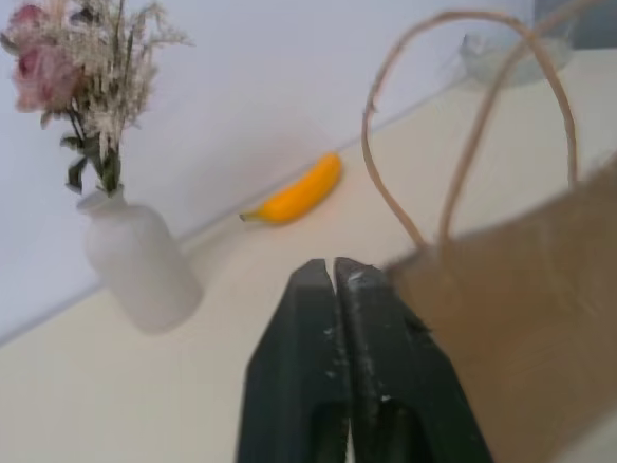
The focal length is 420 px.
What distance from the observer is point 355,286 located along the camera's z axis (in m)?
0.078

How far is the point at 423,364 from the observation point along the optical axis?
65mm

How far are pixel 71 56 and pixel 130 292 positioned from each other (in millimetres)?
213

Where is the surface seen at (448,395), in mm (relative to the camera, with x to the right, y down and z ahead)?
(21, 24, 62)

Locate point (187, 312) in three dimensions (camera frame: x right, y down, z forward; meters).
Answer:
(-0.125, 0.084, 0.425)

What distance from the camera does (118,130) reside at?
0.323 metres

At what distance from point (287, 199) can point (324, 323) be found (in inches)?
17.62

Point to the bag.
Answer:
[530,328]

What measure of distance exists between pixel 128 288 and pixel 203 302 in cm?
7.9

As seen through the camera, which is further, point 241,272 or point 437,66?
point 437,66

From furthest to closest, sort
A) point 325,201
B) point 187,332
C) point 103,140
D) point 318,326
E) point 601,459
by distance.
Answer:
point 325,201
point 187,332
point 103,140
point 601,459
point 318,326

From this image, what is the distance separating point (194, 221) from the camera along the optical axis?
57.3 centimetres

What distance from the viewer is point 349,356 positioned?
0.069 m

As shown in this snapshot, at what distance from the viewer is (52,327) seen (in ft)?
1.619

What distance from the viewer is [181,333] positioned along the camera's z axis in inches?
16.06

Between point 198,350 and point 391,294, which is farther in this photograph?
point 198,350

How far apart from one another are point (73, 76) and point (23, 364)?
336 millimetres

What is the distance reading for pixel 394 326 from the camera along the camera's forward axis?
7.0cm
